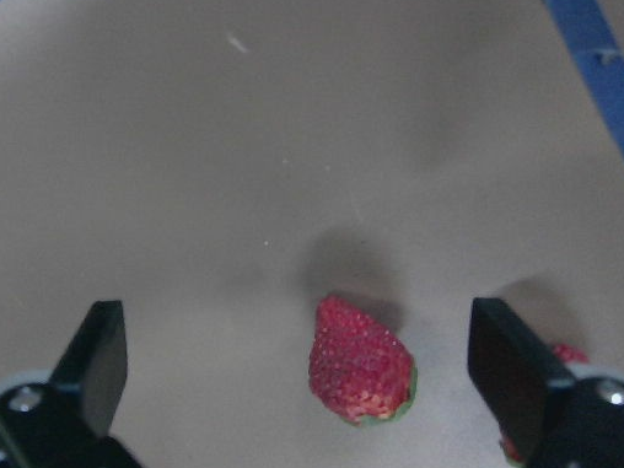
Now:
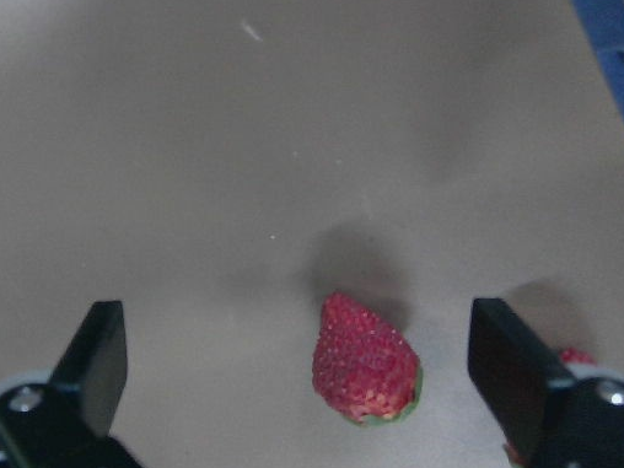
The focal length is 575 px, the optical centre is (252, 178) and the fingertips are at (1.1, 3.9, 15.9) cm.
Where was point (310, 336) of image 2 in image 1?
[306, 339]
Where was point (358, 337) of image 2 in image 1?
[352, 339]
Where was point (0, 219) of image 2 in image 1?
out of view
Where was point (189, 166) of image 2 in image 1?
[181, 176]
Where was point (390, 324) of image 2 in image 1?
[383, 326]
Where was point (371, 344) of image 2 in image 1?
[365, 346]
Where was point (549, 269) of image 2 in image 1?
[538, 266]
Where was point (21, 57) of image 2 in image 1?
[13, 74]
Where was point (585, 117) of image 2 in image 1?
[565, 118]
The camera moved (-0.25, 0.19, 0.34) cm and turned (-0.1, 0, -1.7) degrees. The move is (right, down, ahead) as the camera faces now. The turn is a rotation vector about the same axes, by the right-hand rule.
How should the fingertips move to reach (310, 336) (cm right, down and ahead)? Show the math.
In image 1: (306, 339)
Lens distortion: small
With the camera's turn undone = (306, 339) rotated by (0.1, 0, 1.7) degrees = (301, 339)
Disparity in x = 301 - 310 = -9 px, too small to triangulate
Depth ≈ 18.8 cm
Right of the camera = (x - centre x) × depth / focal length = (310 - 252) × 18.8 / 575 = 1.9 cm
Down from the camera = (y - centre y) × depth / focal length = (336 - 178) × 18.8 / 575 = 5.2 cm
Offset = (right, down, depth) - fingertips = (1.9, 5.2, 18.8) - (1.1, 3.9, 15.9) = (0.8, 1.3, 2.9) cm
Between the fingers? no
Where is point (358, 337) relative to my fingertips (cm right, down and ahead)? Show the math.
In image 1: (352, 339)
Lens distortion: small
With the camera's turn undone = (352, 339) rotated by (0.1, 0, 1.7) degrees = (347, 341)
Disparity in x = 347 - 358 = -11 px
Pixels from centre = 347 - 252 = 95 px
Depth = (focal length × move right - pixels from centre × move ahead) / disparity = (575 × (-0.25) - 95 × 0.34) / (-11) = (-143.75 - 32.3) / (-11) = -176.05 / (-11) = 16.0 cm
Right of the camera = (x - centre x) × depth / focal length = (358 - 252) × 16.0 / 575 = 2.9 cm
Down from the camera = (y - centre y) × depth / focal length = (337 - 178) × 16.0 / 575 = 4.4 cm
Offset = (right, down, depth) - fingertips = (2.9, 4.4, 16.0) - (1.1, 3.9, 15.9) = (1.8, 0.5, 0.1) cm
Between the fingers? yes
